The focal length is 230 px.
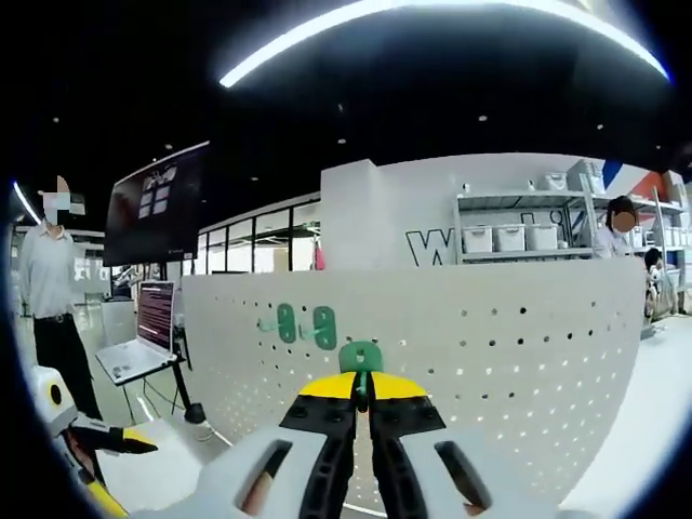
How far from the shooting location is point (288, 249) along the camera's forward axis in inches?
155.12

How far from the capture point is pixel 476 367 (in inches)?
6.34

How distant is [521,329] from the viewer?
0.15 meters

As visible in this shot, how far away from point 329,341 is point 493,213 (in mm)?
2622

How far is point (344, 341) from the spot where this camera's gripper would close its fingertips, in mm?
89

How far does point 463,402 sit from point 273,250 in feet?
14.10

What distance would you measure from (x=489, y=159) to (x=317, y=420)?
119.15 inches

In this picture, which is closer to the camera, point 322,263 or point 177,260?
point 177,260

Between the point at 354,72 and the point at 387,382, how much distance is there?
7.485 ft

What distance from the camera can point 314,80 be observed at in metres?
1.58

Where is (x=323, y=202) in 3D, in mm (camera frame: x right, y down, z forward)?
(-463, -846, 2952)

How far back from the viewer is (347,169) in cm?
284.1

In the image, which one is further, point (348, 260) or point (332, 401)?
point (348, 260)

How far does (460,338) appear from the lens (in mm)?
168

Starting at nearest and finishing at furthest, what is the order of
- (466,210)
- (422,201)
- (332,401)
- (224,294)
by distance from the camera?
(332,401)
(224,294)
(466,210)
(422,201)

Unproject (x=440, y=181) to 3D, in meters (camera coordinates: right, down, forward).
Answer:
(0.985, -1.022, 2.496)

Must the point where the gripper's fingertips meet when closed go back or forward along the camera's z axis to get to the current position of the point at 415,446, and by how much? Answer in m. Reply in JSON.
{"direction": "back", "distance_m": 0.079}

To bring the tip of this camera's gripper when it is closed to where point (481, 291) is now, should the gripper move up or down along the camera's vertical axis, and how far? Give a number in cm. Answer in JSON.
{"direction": "up", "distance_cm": 3.5}

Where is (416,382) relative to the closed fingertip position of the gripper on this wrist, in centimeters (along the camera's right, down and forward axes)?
(4.1, 4.8, 5.4)

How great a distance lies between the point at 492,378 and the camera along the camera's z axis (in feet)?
0.51

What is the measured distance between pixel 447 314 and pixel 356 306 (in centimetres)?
8.1

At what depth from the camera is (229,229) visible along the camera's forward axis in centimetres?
460.2

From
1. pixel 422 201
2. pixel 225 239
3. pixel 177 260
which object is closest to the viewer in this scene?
pixel 177 260

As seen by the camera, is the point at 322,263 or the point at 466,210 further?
the point at 322,263

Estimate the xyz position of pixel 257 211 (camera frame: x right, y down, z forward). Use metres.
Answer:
(-2.035, -1.107, 4.222)

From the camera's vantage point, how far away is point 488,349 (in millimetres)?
158

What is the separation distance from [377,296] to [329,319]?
55mm
